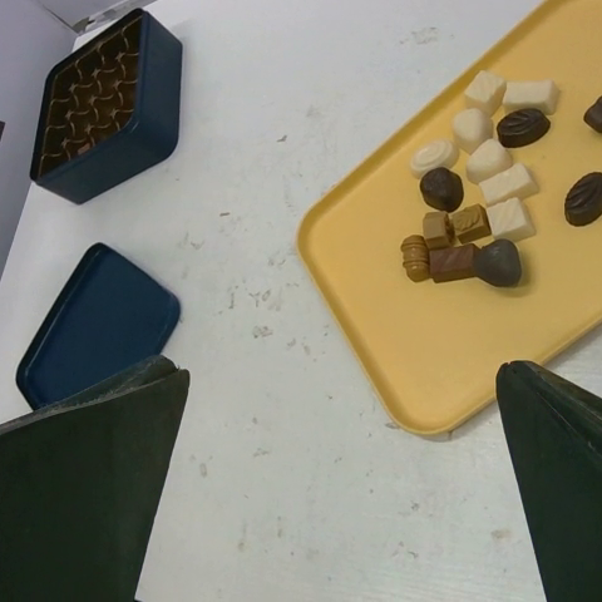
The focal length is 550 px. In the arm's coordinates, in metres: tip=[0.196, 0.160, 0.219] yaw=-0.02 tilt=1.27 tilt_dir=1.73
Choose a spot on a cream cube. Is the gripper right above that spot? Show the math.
Cream cube: pixel (507, 213)
Spot straight below the gripper: (525, 438)
Offset right in the picture ≈ 0.006 m (as if seen from straight overhead; perspective puts the point's pixel left of the landing spot)
Offset up in the picture ≈ 0.145 m
Picture right, in the arm's axes = (cos(yaw), sin(yaw)) = (cos(-0.02), sin(-0.02)) = (1.000, -0.020)
Picture up, in the arm's axes = (-sin(yaw), cos(yaw)) = (0.020, 1.000)
Move = offset right * picture right + offset up * picture up = 0.006 * (1.000, -0.020) + 0.145 * (0.020, 1.000) = (0.009, 0.145) m
Target = tip + move = (0.196, 0.160) + (0.009, 0.145) = (0.205, 0.305) m
Length of the move = sqrt(0.009^2 + 0.145^2) = 0.145 m
Lined up (within 0.02 m)? 0.145 >= 0.02, so no
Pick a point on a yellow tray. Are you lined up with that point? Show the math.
Yellow tray: pixel (433, 332)
Spot straight below the gripper: (525, 438)
Offset right in the picture ≈ -0.056 m
Offset up in the picture ≈ 0.075 m
Picture right, in the arm's axes = (cos(yaw), sin(yaw)) = (cos(-0.02), sin(-0.02)) = (1.000, -0.020)
Picture up, in the arm's axes = (-sin(yaw), cos(yaw)) = (0.020, 1.000)
Move = offset right * picture right + offset up * picture up = -0.056 * (1.000, -0.020) + 0.075 * (0.020, 1.000) = (-0.054, 0.076) m
Target = tip + move = (0.196, 0.160) + (-0.054, 0.076) = (0.142, 0.236) m
Length of the move = sqrt((-0.054)^2 + 0.076^2) = 0.093 m
Lined up (within 0.02 m)? 0.093 >= 0.02, so no
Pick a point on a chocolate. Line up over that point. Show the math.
Chocolate: pixel (587, 197)
Spot straight below the gripper: (525, 438)
Offset right in the picture ≈ 0.057 m
Offset up in the picture ≈ 0.143 m
Picture right, in the arm's axes = (cos(yaw), sin(yaw)) = (cos(-0.02), sin(-0.02)) = (1.000, -0.020)
Picture up, in the arm's axes = (-sin(yaw), cos(yaw)) = (0.020, 1.000)
Move = offset right * picture right + offset up * picture up = 0.057 * (1.000, -0.020) + 0.143 * (0.020, 1.000) = (0.060, 0.142) m
Target = tip + move = (0.196, 0.160) + (0.060, 0.142) = (0.256, 0.302) m
Length of the move = sqrt(0.060^2 + 0.142^2) = 0.154 m
Lined up before moving (within 0.02 m)? 0.154 >= 0.02, so no
